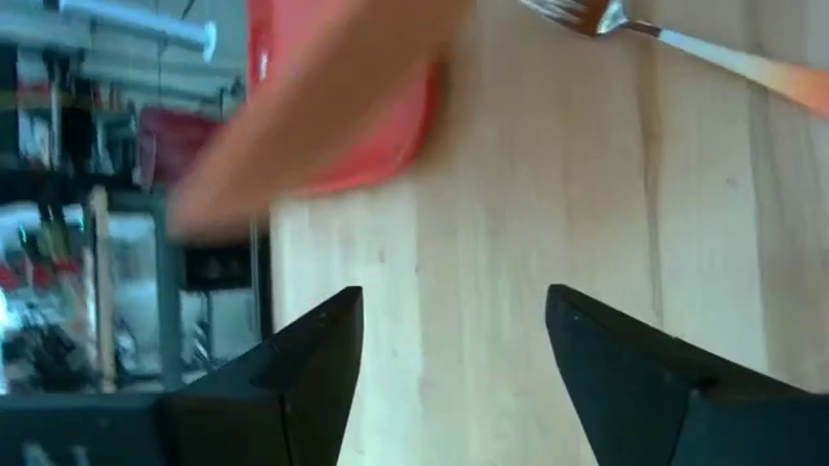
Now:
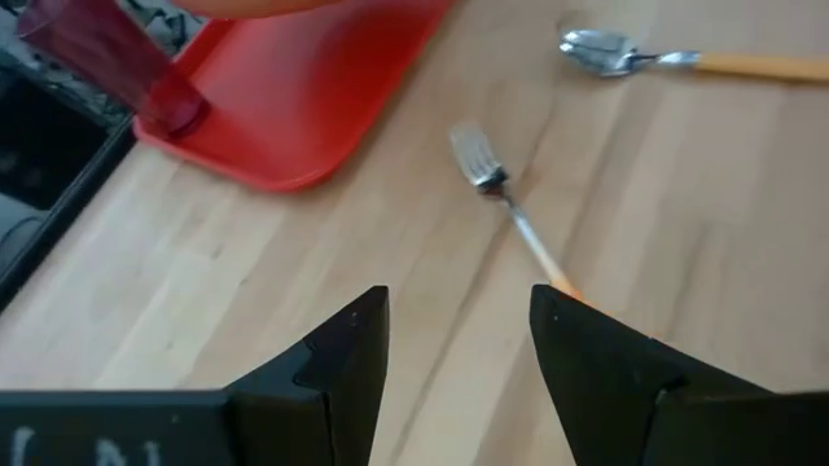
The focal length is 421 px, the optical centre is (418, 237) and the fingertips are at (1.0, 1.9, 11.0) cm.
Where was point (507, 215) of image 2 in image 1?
[641, 38]
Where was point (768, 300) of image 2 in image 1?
out of view
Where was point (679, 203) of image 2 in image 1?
out of view
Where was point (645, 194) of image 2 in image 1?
out of view
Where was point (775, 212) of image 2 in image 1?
out of view
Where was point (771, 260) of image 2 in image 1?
out of view
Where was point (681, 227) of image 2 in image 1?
out of view
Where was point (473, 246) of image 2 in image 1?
[619, 102]
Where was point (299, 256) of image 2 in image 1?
[450, 220]
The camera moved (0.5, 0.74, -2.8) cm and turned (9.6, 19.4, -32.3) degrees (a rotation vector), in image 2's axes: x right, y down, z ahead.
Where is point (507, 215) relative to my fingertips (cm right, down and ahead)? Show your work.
Match in image 1: (641, 38)
Lens distortion: small, but the point shifts too little to triangulate reliably
Estimated depth ≈ 30.3 cm
Right of the camera = (x - centre x) · depth / focal length = (507 - 418) · 30.3 / 421 = 6.4 cm
Down from the camera = (y - centre y) · depth / focal length = (215 - 237) · 30.3 / 421 = -1.6 cm
From the fingertips = (right, down, depth) - fingertips = (6.4, -1.6, 30.3) - (1.0, 1.9, 11.0) = (5.4, -3.5, 19.3) cm
Between the fingers? no
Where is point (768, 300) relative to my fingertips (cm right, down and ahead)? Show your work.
Match in image 1: out of view, so can't triangulate
Estimated depth ≈ 22.5 cm
Right of the camera ≈ 19.0 cm
Down from the camera ≈ 3.5 cm
From the fingertips = (right, down, depth) - fingertips = (19.0, 3.5, 22.5) - (1.0, 1.9, 11.0) = (18.0, 1.6, 11.5) cm
Between the fingers? no
